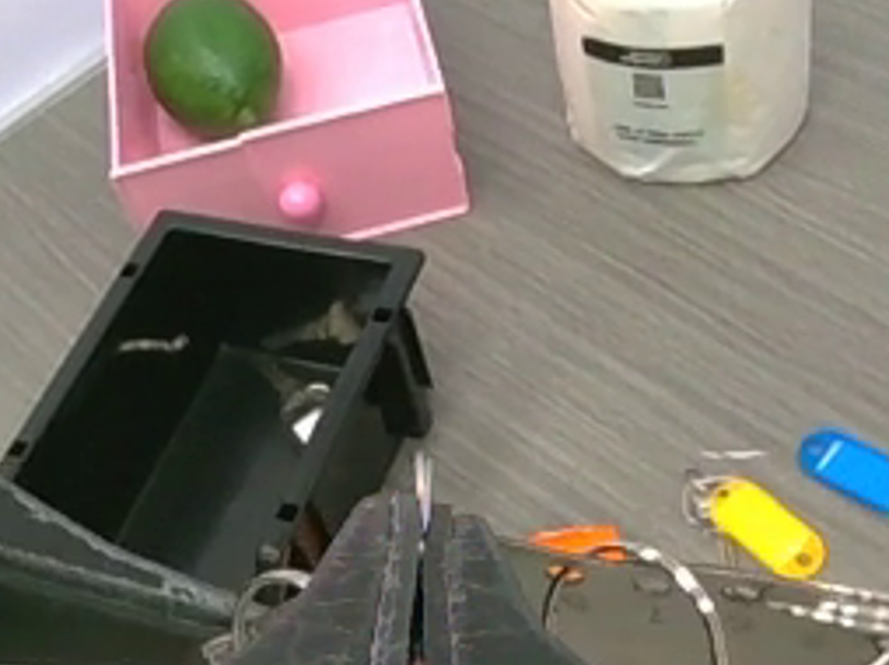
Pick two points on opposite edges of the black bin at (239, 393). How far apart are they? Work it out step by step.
True size ~ 12.9 cm
Edges: (103, 298), (385, 473)
Apparent size = sqrt((385 - 103)**2 + (473 - 298)**2) = 332 px
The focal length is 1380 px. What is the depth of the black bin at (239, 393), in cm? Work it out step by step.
Distance from the camera = focal length * true size / apparent size = 1380 * 12.9 / 332 = 53.6 cm
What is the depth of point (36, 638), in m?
0.23
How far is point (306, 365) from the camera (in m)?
0.60
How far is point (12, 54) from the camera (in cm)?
79.9
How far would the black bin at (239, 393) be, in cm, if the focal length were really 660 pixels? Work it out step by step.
Distance from the camera = focal length * true size / apparent size = 660 * 12.9 / 332 = 25.6 cm
